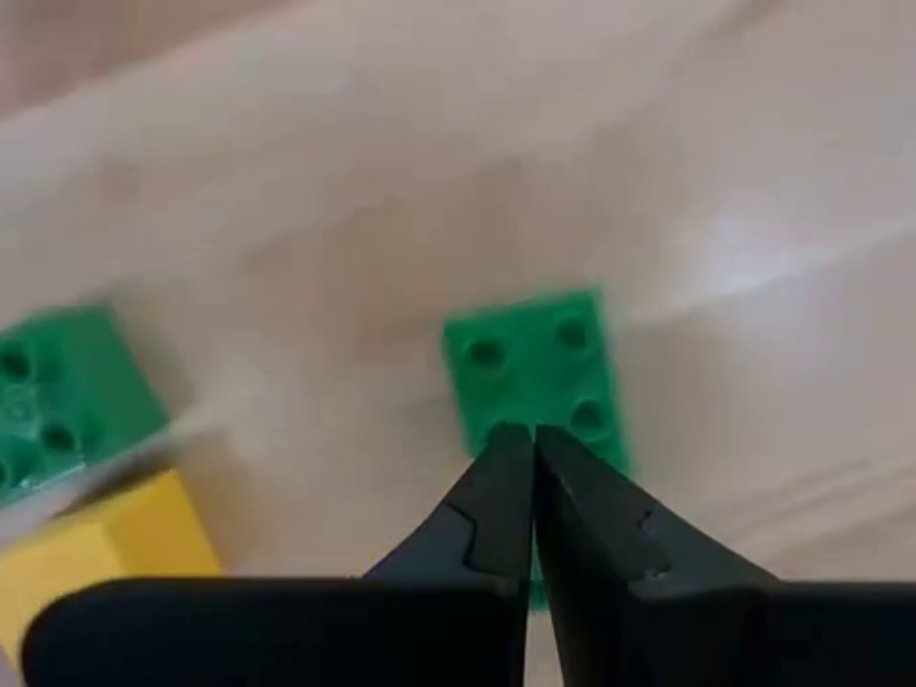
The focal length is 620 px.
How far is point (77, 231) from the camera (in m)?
0.136
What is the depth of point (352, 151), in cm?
13.2
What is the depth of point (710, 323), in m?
0.137
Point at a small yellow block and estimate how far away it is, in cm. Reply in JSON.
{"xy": [134, 537], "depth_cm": 12.3}
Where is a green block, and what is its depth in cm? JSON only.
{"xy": [41, 401], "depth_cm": 12.0}
